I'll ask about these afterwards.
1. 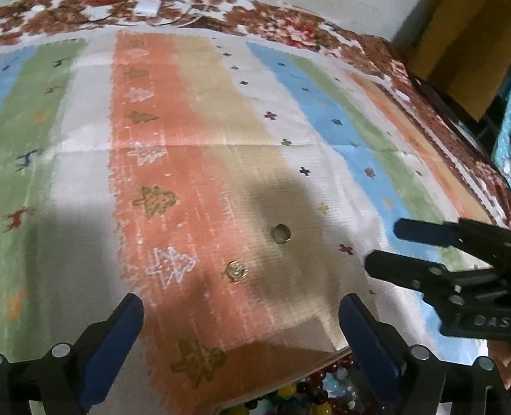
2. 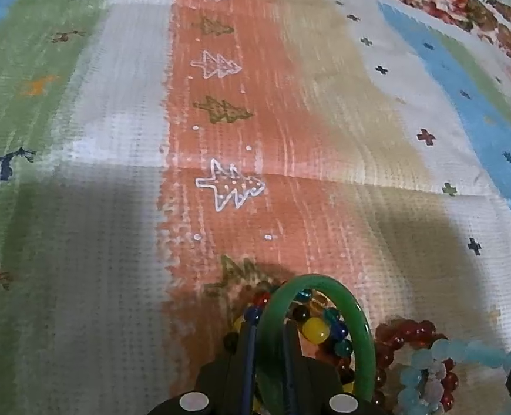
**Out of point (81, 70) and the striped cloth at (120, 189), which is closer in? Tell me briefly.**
Closer: the striped cloth at (120, 189)

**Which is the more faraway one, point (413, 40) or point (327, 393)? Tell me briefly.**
Point (413, 40), I'd say.

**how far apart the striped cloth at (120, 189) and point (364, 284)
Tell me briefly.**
Straight line: 15.5 cm.

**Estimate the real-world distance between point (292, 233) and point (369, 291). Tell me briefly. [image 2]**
5.8 cm

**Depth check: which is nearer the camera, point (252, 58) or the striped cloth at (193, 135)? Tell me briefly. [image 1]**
Looks like the striped cloth at (193, 135).

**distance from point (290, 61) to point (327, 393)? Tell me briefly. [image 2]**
About 31.2 cm.

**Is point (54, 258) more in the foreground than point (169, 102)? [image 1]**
Yes.

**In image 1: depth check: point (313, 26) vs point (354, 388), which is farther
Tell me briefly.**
Looks like point (313, 26).

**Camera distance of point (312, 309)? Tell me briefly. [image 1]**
Maybe 23.2 cm.

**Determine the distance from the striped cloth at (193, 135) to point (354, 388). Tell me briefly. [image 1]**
32.8 cm or so.

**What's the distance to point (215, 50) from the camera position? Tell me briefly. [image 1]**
Roughly 51.1 cm.

